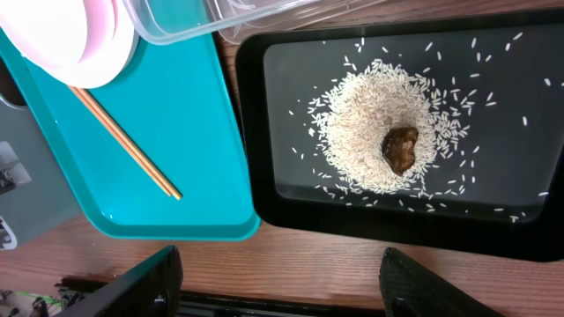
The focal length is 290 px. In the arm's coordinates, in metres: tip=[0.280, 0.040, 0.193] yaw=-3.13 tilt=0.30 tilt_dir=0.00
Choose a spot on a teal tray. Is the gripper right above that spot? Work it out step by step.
Teal tray: at (165, 99)
Going straight down, the gripper lands at: (343, 110)
Error right in the picture: about -0.203 m
Error up in the picture: about -0.004 m
Picture right, in the arm's axes = (cos(yaw), sin(yaw)) = (cos(-3.13), sin(-3.13)) = (-1.000, -0.012)
Picture up, in the arm's axes = (-sin(yaw), cos(yaw)) = (0.012, -1.000)
Move = error right * picture right + error up * picture up = -0.203 * (-1.000, -0.012) + (-0.004) * (0.012, -1.000) = (0.203, 0.006) m
Goal = tip + move = (0.280, 0.040) + (0.203, 0.006) = (0.483, 0.046) m
Length of the move = sqrt(0.203^2 + 0.006^2) = 0.203 m
Lined up (within 0.02 m)? 0.203 >= 0.02, so no
